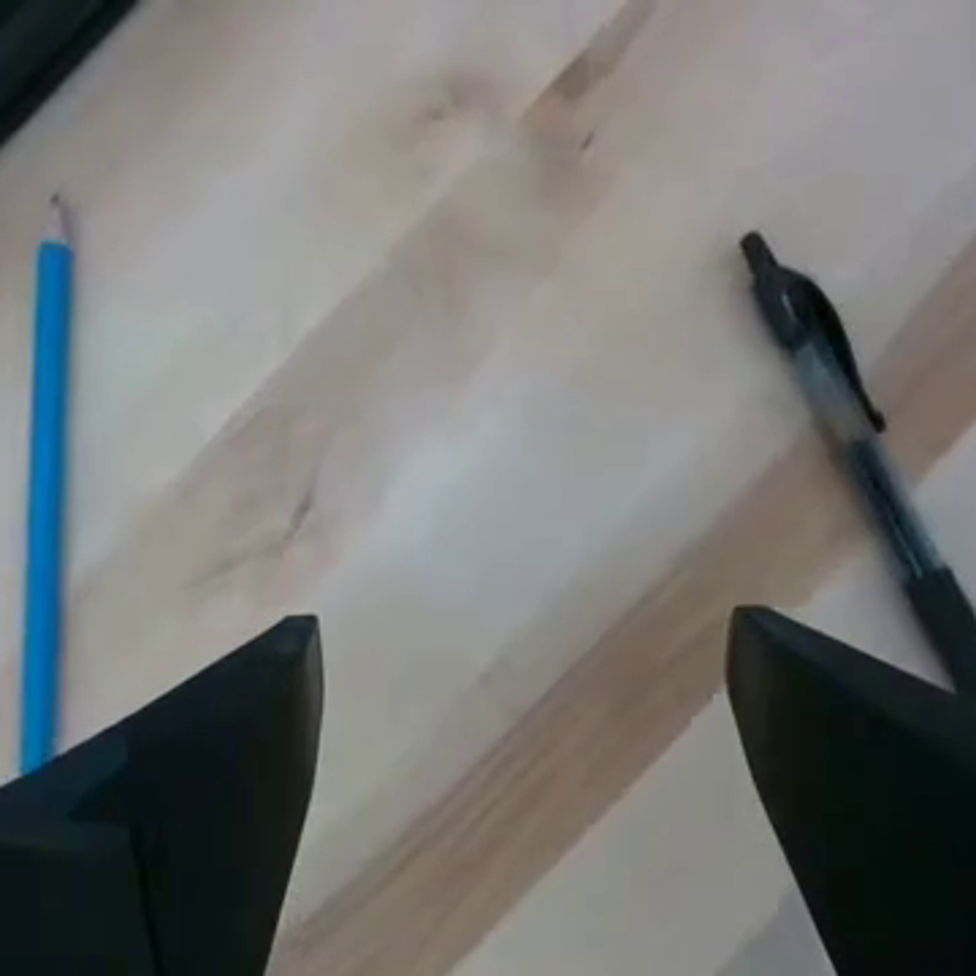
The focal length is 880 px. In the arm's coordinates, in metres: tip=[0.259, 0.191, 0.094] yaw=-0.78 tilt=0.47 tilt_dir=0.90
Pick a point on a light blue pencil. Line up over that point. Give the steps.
Light blue pencil: at (50, 500)
Going straight down, the gripper lands at: (508, 628)
Error right in the image ≈ -0.112 m
Error up in the image ≈ 0.031 m
Image right, in the arm's axes = (cos(yaw), sin(yaw)) = (cos(-0.78), sin(-0.78)) = (0.711, -0.703)
Image up, in the arm's axes = (-sin(yaw), cos(yaw)) = (0.703, 0.711)
Move = error right * image right + error up * image up = -0.112 * (0.711, -0.703) + 0.031 * (0.703, 0.711) = (-0.058, 0.101) m
Target = tip + move = (0.259, 0.191) + (-0.058, 0.101) = (0.201, 0.292) m
Length of the move = sqrt((-0.058)^2 + 0.101^2) = 0.116 m
Already lined up (within 0.02 m)? 0.116 >= 0.02, so no
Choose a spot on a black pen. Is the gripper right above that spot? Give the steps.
Black pen: at (874, 486)
Going straight down, the gripper lands at: (508, 628)
Error right in the image ≈ 0.086 m
Error up in the image ≈ 0.032 m
Image right, in the arm's axes = (cos(yaw), sin(yaw)) = (cos(-0.78), sin(-0.78)) = (0.711, -0.703)
Image up, in the arm's axes = (-sin(yaw), cos(yaw)) = (0.703, 0.711)
Move = error right * image right + error up * image up = 0.086 * (0.711, -0.703) + 0.032 * (0.703, 0.711) = (0.084, -0.038) m
Target = tip + move = (0.259, 0.191) + (0.084, -0.038) = (0.343, 0.153) m
Length of the move = sqrt(0.084^2 + (-0.038)^2) = 0.092 m
Lined up (within 0.02 m)? 0.092 >= 0.02, so no
